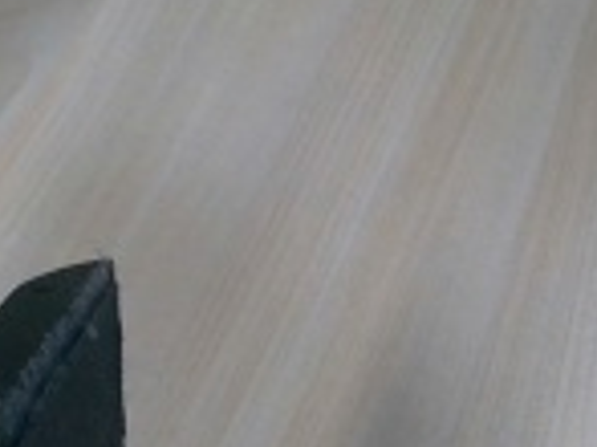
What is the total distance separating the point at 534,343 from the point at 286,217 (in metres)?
0.060

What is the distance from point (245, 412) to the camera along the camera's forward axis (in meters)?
0.174

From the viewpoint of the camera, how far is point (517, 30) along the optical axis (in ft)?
0.759

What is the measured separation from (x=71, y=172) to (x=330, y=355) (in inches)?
2.91

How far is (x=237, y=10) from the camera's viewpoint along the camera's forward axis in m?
0.232

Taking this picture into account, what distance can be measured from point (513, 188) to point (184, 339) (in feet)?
0.272

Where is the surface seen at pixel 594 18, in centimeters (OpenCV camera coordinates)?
(7.8, -5.4, 23.5)

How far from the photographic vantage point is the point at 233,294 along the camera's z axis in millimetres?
188

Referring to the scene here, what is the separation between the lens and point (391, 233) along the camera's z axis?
197 millimetres

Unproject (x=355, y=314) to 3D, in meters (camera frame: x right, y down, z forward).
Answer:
(0.012, 0.020, 0.186)

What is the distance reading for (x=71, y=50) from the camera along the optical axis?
0.731 ft

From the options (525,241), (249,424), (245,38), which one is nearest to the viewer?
(249,424)

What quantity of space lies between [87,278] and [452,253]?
114 mm

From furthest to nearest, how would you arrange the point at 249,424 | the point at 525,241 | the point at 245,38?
the point at 245,38, the point at 525,241, the point at 249,424

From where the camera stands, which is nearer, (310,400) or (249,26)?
(310,400)

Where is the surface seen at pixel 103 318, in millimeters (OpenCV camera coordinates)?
(-21, 10, 95)

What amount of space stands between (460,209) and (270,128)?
0.049m

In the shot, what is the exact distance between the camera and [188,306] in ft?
0.610

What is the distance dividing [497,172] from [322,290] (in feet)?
0.171

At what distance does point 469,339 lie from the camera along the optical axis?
0.604 feet

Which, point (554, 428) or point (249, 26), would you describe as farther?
point (249, 26)

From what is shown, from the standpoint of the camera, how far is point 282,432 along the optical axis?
17.2 cm

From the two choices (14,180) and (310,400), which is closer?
(310,400)
